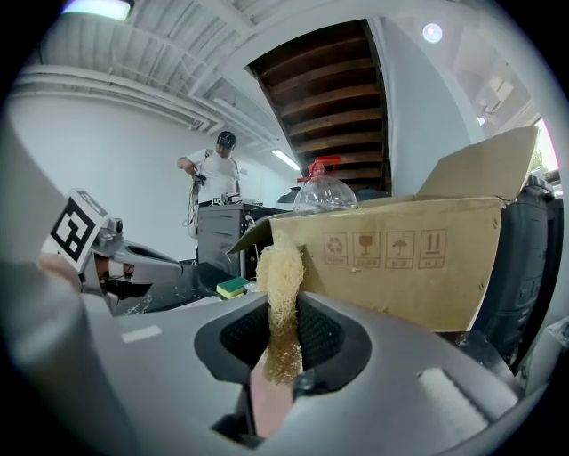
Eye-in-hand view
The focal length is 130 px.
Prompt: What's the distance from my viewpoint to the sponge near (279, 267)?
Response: The depth is 9.6 centimetres.

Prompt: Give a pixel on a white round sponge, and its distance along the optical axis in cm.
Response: I don't see a white round sponge.

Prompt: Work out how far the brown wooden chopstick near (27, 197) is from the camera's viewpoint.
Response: I can't tell, because I don't see any brown wooden chopstick.

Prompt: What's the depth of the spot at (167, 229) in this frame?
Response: 155.9 centimetres from the camera.

